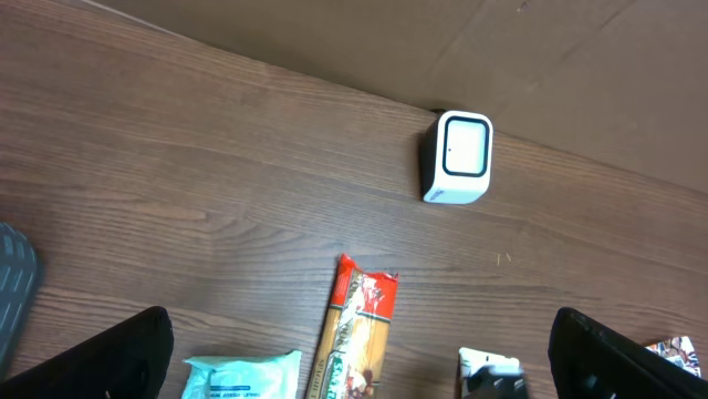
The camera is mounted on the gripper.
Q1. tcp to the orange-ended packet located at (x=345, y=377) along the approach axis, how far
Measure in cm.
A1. about 22.1 centimeters

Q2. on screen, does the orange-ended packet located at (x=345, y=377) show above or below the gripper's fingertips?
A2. below

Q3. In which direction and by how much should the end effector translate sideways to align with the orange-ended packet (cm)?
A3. left by 1.3 centimeters

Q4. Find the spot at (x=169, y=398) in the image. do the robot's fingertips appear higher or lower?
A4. higher

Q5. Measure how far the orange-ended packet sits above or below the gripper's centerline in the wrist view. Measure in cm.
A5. down by 30.5 centimeters

